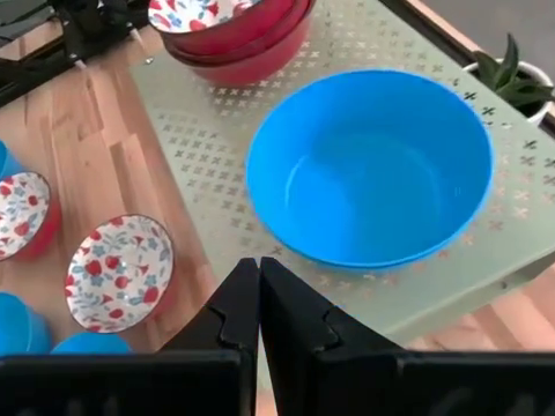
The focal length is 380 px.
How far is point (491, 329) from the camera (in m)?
0.299
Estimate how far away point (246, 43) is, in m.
0.242
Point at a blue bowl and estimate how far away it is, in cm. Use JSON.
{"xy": [369, 168], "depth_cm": 23.4}
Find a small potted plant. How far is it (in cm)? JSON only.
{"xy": [510, 72], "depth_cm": 30.1}
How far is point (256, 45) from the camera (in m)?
0.244
